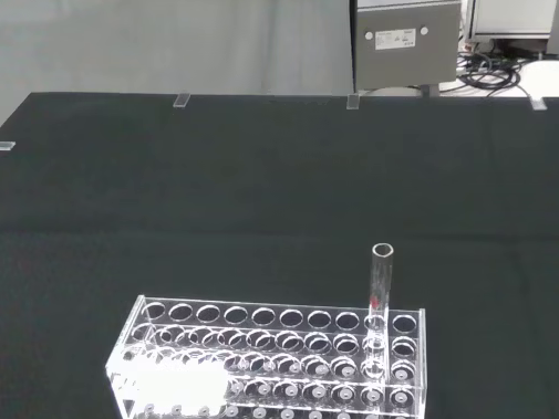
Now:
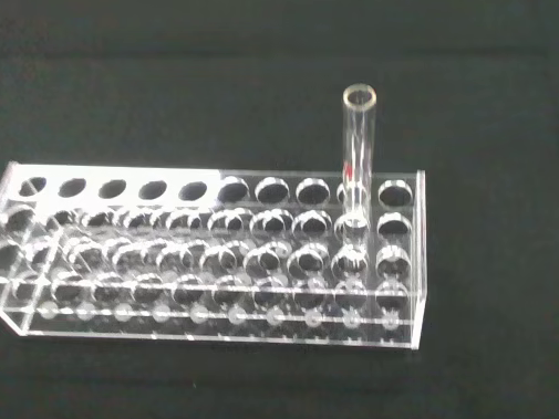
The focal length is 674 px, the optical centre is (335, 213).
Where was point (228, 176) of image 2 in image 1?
[288, 307]
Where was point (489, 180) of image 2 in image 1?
[475, 327]
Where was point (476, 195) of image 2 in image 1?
[465, 337]
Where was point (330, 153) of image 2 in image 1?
[357, 304]
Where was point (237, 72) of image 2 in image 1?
[289, 247]
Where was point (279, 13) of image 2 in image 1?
[320, 208]
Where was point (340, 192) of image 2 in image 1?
[366, 321]
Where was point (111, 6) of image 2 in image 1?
[197, 199]
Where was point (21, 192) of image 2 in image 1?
[146, 315]
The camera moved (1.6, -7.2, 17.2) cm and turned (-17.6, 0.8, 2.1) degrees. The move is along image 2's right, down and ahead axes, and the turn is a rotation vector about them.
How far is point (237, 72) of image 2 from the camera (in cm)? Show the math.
In image 1: (289, 247)
Lens distortion: small
With the camera's turn undone = (289, 247) rotated by (17.6, -0.8, -2.1) degrees = (275, 38)
Shift in x = 275 - 237 = 38 px
Pixels from centre = 275 - 335 = -60 px
Depth = (focal length · move right - pixels from centre · move ahead) / shift = (674 · 1.6 - (-60) · 17.2) / 38 = (1078.4 - (-1032)) / 38 = 2110.4 / 38 = 55.5 cm
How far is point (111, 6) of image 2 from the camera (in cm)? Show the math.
In image 1: (197, 199)
Lens distortion: small
With the camera's turn undone = (197, 199) rotated by (17.6, -0.8, -2.1) degrees = (175, -11)
Shift in x = 175 - 111 = 64 px
Pixels from centre = 175 - 335 = -160 px
Depth = (focal length · move right - pixels from centre · move ahead) / shift = (674 · 1.6 - (-160) · 17.2) / 64 = (1078.4 - (-2752)) / 64 = 3830.4 / 64 = 59.9 cm
